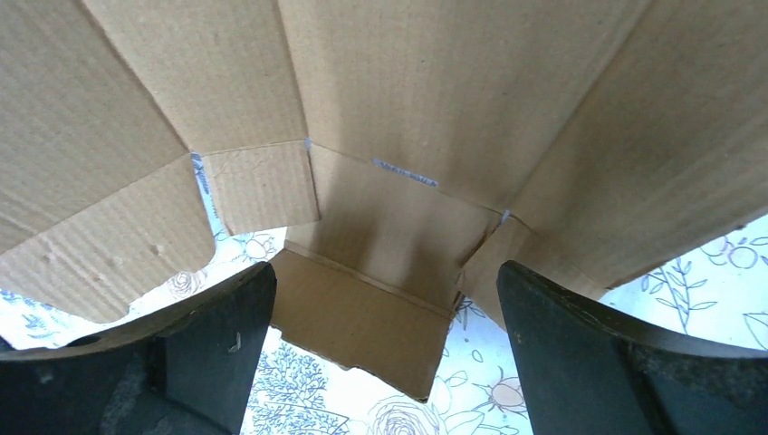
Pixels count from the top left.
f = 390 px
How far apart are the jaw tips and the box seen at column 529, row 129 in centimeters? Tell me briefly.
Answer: Close to 7.1cm.
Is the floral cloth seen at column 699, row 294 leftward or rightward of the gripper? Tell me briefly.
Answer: Right for the floral cloth seen at column 699, row 294.
